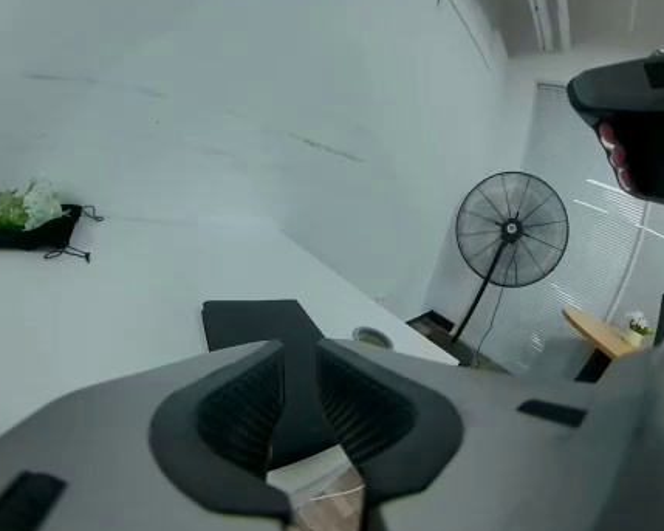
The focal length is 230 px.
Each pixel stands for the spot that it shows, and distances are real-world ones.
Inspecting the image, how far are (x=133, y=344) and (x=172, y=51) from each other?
595 millimetres

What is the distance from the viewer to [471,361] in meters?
1.784

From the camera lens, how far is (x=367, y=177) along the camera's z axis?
888mm

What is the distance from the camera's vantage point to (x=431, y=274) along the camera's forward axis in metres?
1.801

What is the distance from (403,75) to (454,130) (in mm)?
602

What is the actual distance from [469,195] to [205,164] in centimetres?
182.6

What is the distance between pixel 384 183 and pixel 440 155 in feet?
1.659

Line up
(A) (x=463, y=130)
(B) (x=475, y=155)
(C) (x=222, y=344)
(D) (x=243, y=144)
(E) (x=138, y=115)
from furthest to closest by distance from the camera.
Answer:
1. (B) (x=475, y=155)
2. (A) (x=463, y=130)
3. (D) (x=243, y=144)
4. (E) (x=138, y=115)
5. (C) (x=222, y=344)

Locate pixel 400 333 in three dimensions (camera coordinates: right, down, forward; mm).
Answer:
(122, 122, 418)

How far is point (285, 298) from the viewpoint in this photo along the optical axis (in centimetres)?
40.4

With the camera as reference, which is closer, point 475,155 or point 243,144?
point 243,144

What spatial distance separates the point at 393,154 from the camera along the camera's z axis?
0.932 meters

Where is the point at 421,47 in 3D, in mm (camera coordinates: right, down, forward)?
(445, -949, 765)

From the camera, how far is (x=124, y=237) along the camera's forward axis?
367mm

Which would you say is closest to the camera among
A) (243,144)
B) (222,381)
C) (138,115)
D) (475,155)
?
(222,381)

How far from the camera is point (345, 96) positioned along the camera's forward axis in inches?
26.01

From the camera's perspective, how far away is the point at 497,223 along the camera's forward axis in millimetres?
1534

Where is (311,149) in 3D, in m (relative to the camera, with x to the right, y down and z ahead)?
(-0.057, -0.364, 0.675)

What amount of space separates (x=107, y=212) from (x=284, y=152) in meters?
0.504

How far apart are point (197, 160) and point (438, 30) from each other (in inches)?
51.02

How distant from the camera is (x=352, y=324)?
398mm

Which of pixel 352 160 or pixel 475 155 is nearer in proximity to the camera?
pixel 352 160

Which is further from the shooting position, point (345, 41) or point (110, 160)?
point (345, 41)
